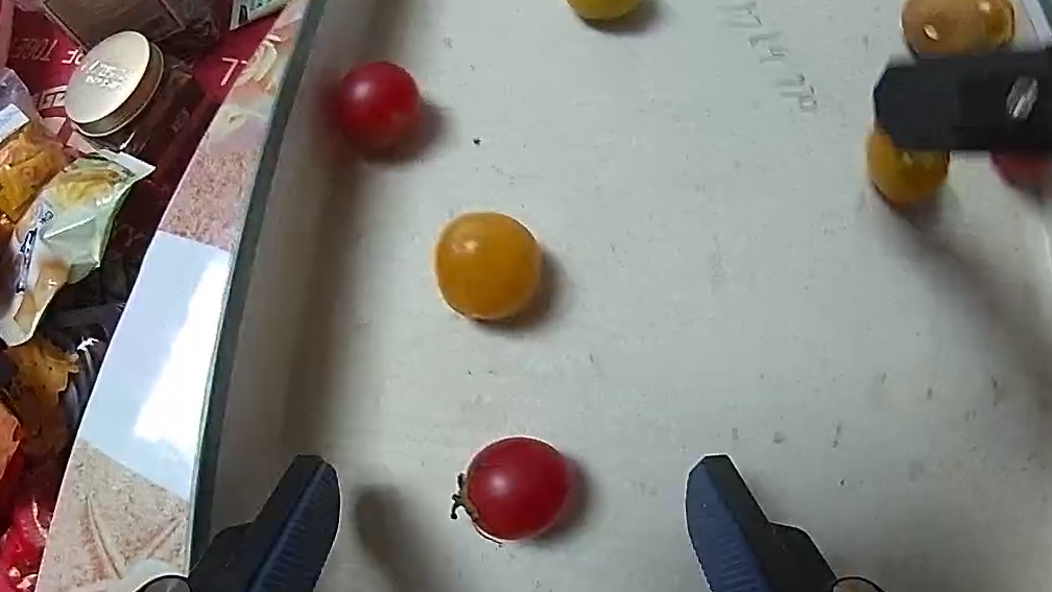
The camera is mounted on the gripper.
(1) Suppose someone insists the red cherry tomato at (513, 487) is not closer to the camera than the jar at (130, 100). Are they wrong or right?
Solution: Wrong
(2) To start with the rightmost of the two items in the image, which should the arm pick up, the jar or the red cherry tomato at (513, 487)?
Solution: The red cherry tomato
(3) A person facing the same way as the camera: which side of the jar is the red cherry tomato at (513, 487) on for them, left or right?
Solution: Right
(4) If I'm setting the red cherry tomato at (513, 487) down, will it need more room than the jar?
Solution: No
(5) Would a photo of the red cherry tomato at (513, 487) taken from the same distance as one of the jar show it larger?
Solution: No
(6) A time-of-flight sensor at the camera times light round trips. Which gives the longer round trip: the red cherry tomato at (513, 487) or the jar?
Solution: The jar
